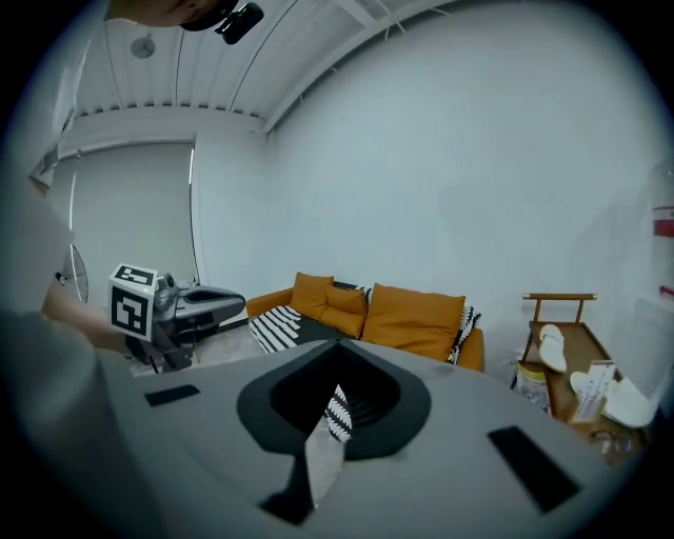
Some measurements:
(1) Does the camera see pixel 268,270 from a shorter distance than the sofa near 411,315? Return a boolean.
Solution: False
